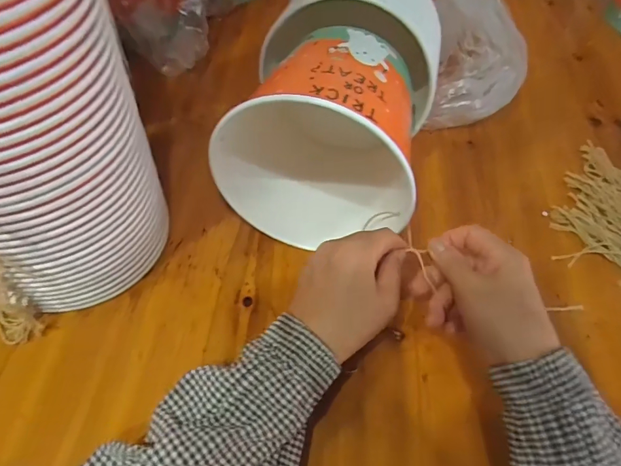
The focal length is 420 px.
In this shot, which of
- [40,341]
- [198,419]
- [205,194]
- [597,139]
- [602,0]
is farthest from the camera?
[602,0]

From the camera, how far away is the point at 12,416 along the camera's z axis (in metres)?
0.296

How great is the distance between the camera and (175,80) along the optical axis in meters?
0.509

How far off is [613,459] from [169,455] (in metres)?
0.250

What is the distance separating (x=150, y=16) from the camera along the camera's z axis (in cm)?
49.6

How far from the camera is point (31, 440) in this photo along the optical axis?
289mm

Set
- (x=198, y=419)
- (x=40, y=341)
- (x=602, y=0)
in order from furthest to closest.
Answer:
(x=602, y=0) > (x=40, y=341) > (x=198, y=419)

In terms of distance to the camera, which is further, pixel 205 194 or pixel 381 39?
pixel 205 194

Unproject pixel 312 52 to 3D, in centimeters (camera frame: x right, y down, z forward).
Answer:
(0.1, -14.1, 32.7)

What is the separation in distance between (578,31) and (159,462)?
2.606 feet

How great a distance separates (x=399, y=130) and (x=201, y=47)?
348 mm

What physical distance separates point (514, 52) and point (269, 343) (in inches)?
17.35

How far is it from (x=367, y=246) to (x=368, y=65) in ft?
0.463

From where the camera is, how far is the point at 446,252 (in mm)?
323

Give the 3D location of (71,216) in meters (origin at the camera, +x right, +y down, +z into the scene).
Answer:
(-0.169, -0.012, 0.294)

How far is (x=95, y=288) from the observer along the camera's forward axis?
0.334 metres

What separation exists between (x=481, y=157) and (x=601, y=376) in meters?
0.250

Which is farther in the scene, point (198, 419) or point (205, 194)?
point (205, 194)

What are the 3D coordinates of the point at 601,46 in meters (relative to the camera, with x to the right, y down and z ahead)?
(0.439, -0.282, 0.644)

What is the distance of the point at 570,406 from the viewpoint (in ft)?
0.828

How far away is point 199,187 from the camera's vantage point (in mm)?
431

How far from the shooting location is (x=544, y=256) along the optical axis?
1.365 feet

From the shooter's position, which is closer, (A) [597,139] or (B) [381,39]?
(B) [381,39]
